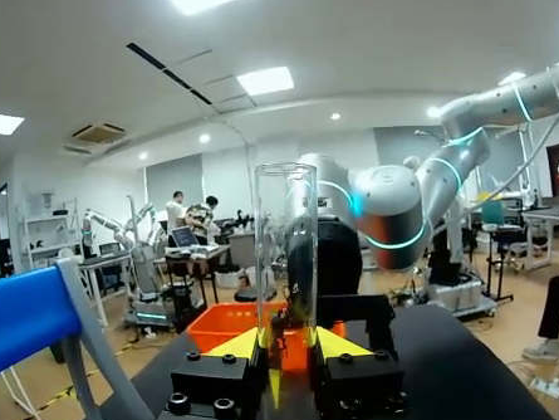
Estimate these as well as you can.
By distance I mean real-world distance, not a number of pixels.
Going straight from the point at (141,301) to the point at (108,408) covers 239.8cm.
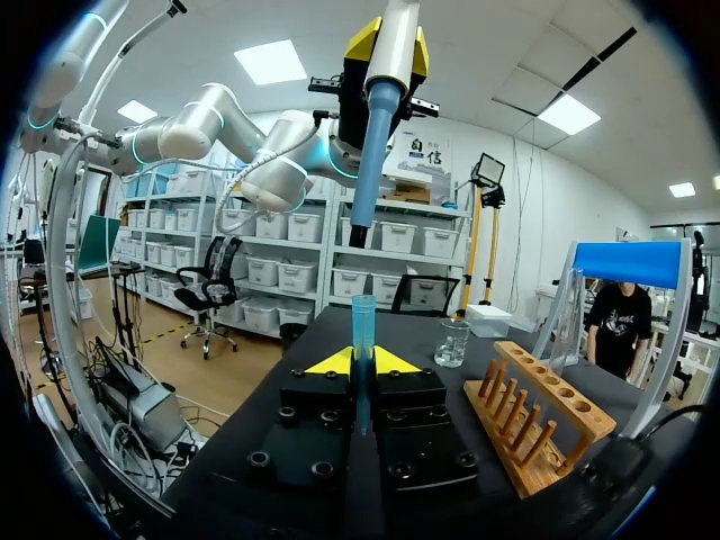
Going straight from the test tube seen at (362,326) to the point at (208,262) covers 223.3cm.
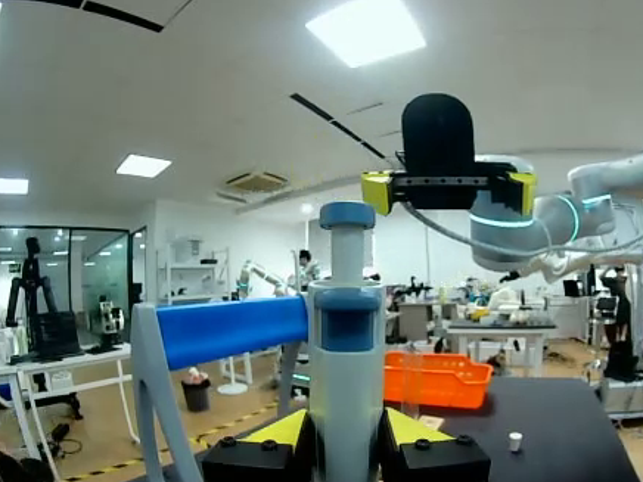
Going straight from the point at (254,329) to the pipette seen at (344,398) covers 32.5cm.
